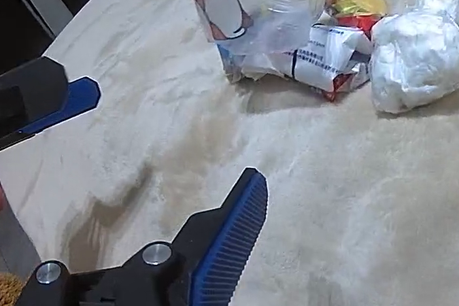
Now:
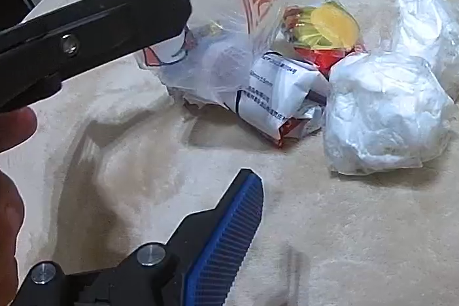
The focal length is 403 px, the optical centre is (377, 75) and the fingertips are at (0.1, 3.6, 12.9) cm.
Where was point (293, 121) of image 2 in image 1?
[342, 76]
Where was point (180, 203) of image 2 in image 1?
[244, 160]
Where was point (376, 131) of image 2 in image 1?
[415, 66]
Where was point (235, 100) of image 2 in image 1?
[291, 64]
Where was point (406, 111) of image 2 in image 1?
[437, 46]
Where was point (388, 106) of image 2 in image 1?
[423, 44]
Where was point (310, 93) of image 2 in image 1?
[356, 52]
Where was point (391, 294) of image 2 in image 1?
[442, 192]
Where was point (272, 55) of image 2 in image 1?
[320, 25]
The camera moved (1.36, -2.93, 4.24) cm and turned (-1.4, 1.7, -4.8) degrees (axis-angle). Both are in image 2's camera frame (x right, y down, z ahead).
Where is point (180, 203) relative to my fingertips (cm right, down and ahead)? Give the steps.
In image 1: (244, 160)
Lens distortion: too large to triangulate
Depth ≈ 18.5 cm
Right of the camera ≈ -10.3 cm
Down from the camera ≈ 6.7 cm
Offset = (right, down, depth) - fingertips = (-10.3, 6.7, 18.5) - (0.1, 3.6, 12.9) = (-10.4, 3.1, 5.6) cm
Between the fingers? no
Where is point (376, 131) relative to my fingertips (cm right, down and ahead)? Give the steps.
In image 1: (415, 66)
Lens distortion: small
Corrected for the turn = (415, 66) rotated by (1.4, -1.7, 4.8) degrees = (404, 59)
Shift in y = 59 - 131 = -72 px
Pixels from centre = 59 - 75 = -16 px
Depth = (focal length · move down - pixels from centre · move ahead) / shift = (403 · (-2.93) - (-16) · 4.24) / (-72) = (-1180.79 - (-67.84)) / (-72) = -1112.95 / (-72) = 15.5 cm
Right of the camera = (x - centre x) · depth / focal length = (376 - 377) · 15.5 / 403 = 0.0 cm
Down from the camera = (y - centre y) · depth / focal length = (131 - 75) · 15.5 / 403 = 2.2 cm
Offset = (right, down, depth) - fingertips = (0.0, 2.2, 15.5) - (0.1, 3.6, 12.9) = (-0.1, -1.4, 2.6) cm
Between the fingers? no
